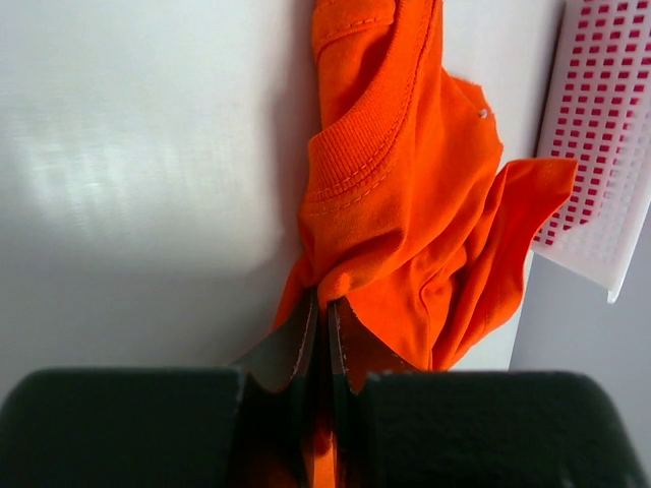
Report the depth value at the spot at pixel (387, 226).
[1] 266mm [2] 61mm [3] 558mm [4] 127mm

[4] 127mm

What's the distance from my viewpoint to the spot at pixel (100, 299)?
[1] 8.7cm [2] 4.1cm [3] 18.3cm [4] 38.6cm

[1] 8.7cm

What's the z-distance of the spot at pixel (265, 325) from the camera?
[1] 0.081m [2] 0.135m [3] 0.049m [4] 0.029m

[2] 0.135m

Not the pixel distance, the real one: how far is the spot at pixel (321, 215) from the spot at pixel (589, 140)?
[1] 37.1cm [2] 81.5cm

[1] 37.1cm

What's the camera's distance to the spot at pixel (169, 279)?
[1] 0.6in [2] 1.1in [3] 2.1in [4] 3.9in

[4] 3.9in

